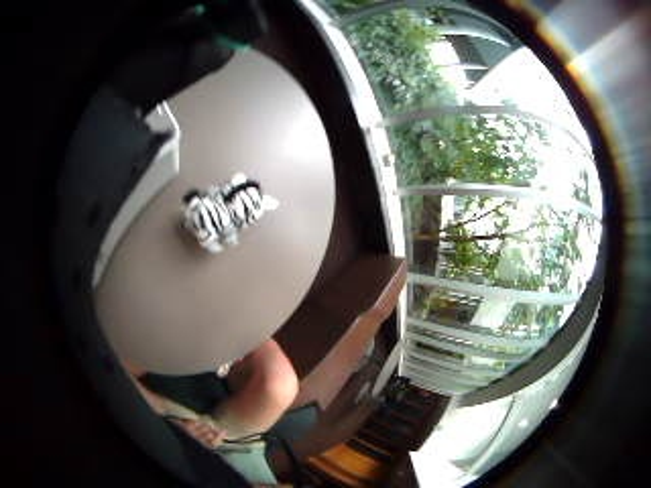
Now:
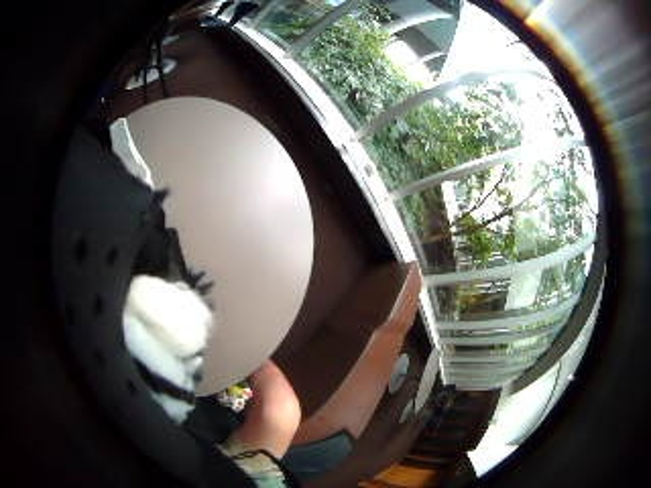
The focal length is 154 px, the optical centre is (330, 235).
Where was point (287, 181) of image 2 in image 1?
[317, 159]
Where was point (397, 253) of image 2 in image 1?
[391, 246]
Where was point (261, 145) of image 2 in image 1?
[297, 111]
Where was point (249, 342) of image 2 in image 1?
[254, 322]
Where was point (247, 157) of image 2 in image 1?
[280, 122]
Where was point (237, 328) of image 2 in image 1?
[244, 309]
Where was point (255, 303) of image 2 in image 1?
[266, 285]
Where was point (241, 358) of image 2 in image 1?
[243, 338]
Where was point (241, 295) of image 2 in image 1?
[253, 276]
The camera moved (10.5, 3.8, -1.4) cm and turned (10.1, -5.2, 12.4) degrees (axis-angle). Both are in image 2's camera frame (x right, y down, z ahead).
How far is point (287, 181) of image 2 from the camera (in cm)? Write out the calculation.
Same point in image 1: (317, 159)
Lens distortion: small
Without the rotation = (317, 159) rotated by (-10.1, 5.2, -12.4) degrees = (319, 193)
Parallax in x = 319 - 287 = 32 px
Pixels from centre = 319 - 330 = -11 px
Depth = (focal length * move right - pixels from centre * move ahead) / parallax = (154 * 10.5 - (-11) * (-1.4)) / 32 = (1617 - 15.4) / 32 = 1601.6 / 32 = 50.0 cm
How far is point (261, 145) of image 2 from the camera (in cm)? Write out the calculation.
Same point in image 1: (297, 111)
Lens distortion: too large to triangulate
Depth: about 44.9 cm
